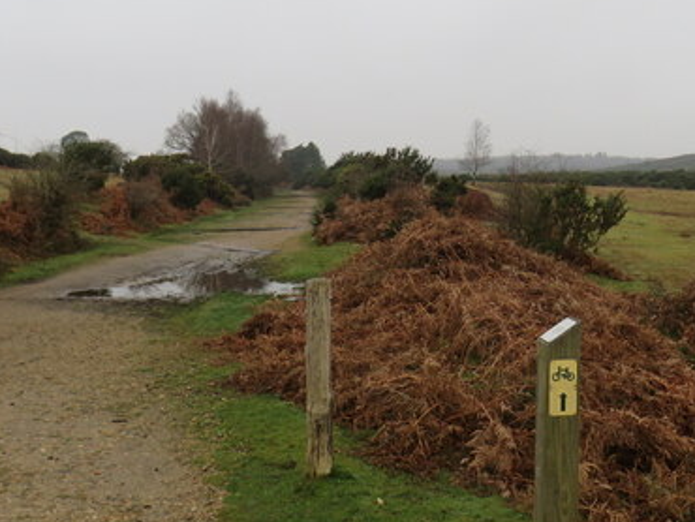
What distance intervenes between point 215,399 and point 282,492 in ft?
8.39

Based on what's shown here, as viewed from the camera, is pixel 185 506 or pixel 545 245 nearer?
pixel 185 506

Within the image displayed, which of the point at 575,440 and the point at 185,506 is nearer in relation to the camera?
the point at 575,440

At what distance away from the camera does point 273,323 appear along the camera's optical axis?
9.57 meters

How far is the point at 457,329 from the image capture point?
7.76 meters

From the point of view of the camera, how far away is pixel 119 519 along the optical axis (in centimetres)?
459

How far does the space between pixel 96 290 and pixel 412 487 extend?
35.5 feet

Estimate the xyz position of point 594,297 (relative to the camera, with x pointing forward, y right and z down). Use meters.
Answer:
(9.42, 3.83, 0.56)

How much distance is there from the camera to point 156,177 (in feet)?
99.3

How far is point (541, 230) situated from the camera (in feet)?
48.5

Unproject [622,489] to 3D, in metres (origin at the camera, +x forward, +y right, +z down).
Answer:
(4.39, 1.96, 1.61)

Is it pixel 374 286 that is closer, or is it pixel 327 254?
pixel 374 286

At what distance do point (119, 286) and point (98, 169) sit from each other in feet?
58.6

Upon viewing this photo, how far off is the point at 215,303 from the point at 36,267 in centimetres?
660

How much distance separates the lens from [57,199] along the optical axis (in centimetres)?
1930

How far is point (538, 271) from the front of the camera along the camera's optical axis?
10.8m

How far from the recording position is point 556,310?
8.24 meters

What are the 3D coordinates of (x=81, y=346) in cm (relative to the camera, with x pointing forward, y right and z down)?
(937, -374, 118)

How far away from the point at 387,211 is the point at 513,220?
17.8 ft

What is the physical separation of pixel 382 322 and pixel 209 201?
95.8 ft

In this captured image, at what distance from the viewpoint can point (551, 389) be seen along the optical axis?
3469 millimetres

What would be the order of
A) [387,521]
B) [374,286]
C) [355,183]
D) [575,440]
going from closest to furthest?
[575,440]
[387,521]
[374,286]
[355,183]

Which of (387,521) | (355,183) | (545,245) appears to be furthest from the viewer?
(355,183)
